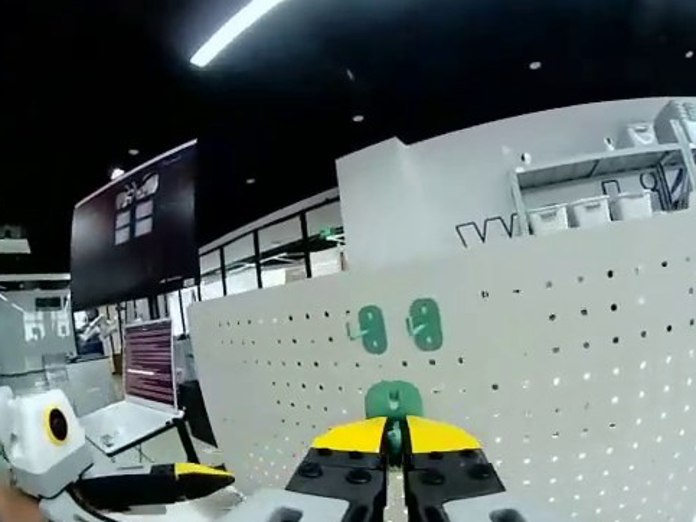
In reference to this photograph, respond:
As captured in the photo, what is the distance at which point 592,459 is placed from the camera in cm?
15.3

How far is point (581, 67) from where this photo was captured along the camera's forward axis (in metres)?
1.58

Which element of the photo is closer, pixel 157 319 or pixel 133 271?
pixel 133 271

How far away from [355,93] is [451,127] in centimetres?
107.0

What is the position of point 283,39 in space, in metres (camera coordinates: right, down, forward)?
(-0.520, -1.567, 1.724)

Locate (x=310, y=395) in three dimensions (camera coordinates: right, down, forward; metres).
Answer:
(-0.045, 0.148, 0.315)

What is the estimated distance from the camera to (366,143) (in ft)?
10.06

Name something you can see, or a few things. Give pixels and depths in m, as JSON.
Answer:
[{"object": "green hook", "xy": [392, 400], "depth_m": 0.120}, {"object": "pegboard", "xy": [546, 354], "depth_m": 0.189}]

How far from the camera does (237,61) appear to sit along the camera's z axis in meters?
1.84

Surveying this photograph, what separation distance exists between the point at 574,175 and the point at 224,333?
2550 mm

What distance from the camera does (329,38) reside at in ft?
5.76

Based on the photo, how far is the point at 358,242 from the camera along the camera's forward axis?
3003mm

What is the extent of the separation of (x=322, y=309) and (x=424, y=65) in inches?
95.23

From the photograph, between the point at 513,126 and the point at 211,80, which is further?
the point at 513,126

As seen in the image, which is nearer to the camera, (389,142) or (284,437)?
(284,437)

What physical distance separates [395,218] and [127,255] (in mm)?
2415

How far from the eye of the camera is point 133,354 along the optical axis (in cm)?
74.2

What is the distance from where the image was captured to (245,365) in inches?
14.93
